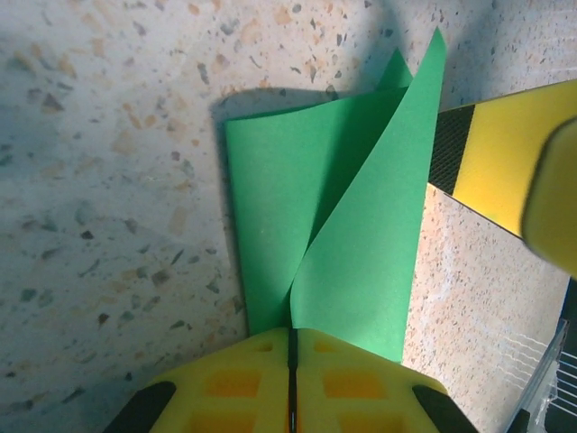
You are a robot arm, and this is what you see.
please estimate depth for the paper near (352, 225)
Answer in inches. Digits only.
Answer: 3.7
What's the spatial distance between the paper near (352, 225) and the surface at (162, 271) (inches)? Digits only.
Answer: 1.9
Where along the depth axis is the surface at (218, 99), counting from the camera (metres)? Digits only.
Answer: 0.067
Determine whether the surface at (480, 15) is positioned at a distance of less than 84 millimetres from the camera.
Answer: No.
